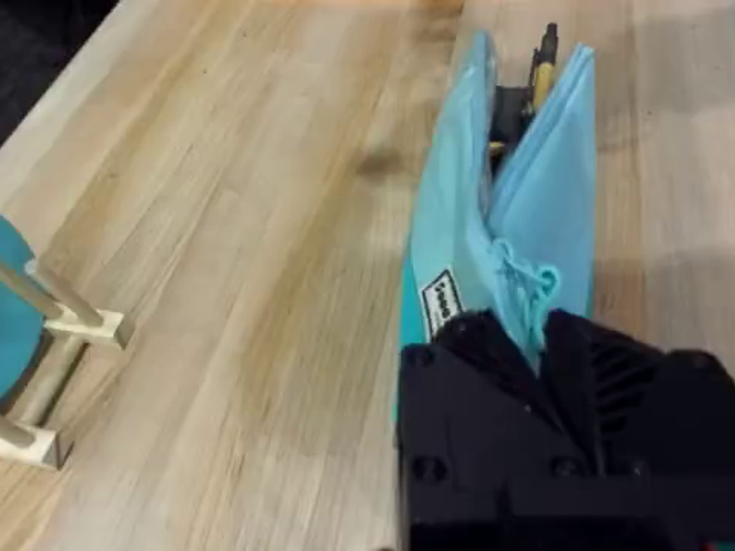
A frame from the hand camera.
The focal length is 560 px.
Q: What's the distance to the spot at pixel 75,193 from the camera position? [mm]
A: 390 millimeters
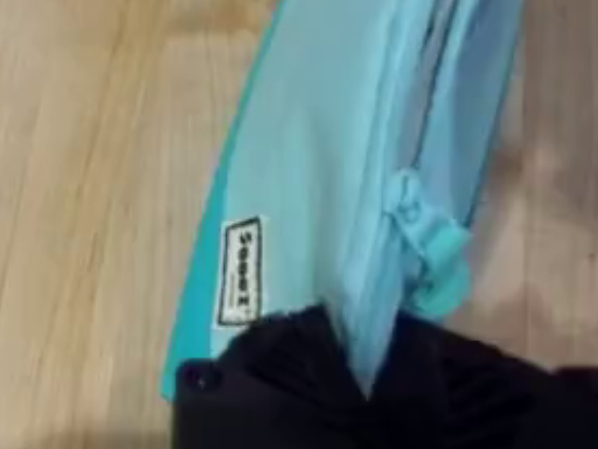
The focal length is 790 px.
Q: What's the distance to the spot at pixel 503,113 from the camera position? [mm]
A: 312 millimeters
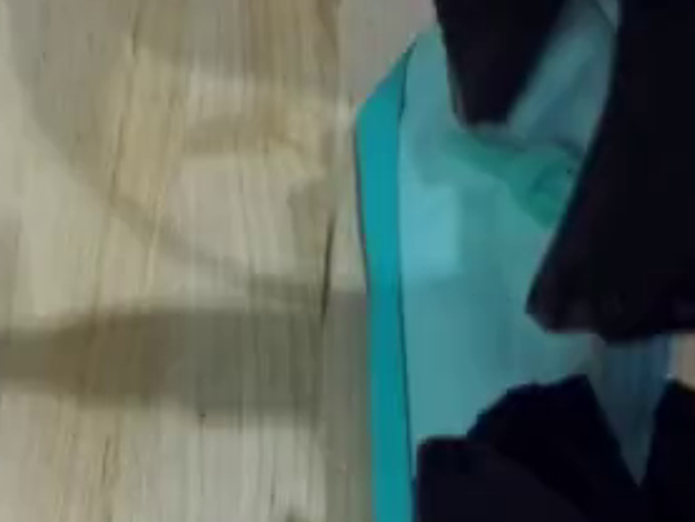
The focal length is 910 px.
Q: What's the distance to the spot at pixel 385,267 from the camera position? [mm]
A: 254 millimeters
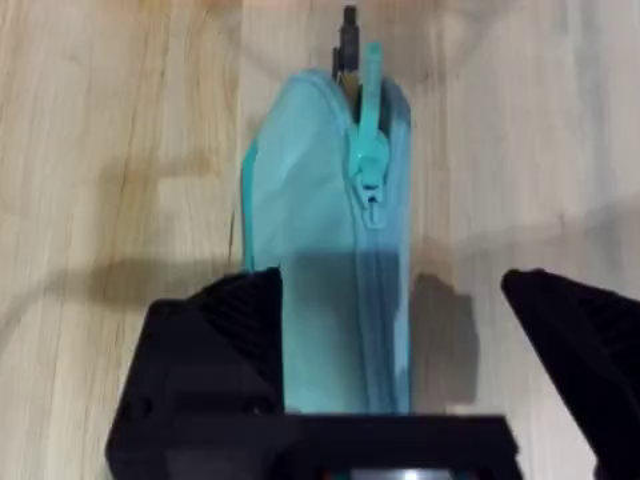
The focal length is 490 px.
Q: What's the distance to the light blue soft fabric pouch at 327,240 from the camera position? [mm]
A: 212 millimeters
